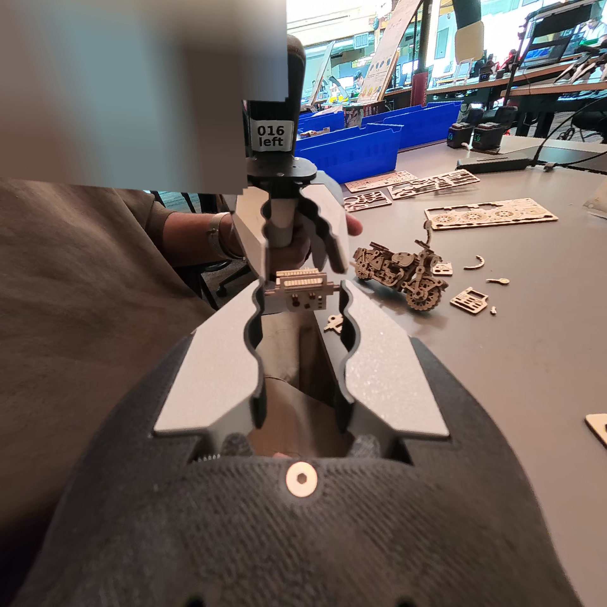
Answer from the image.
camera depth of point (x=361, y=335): 93 mm.
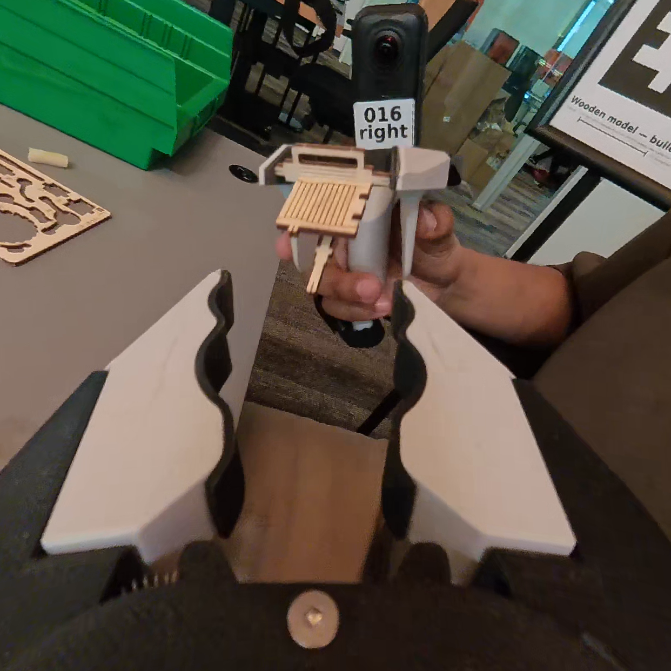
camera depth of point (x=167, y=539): 64 mm.
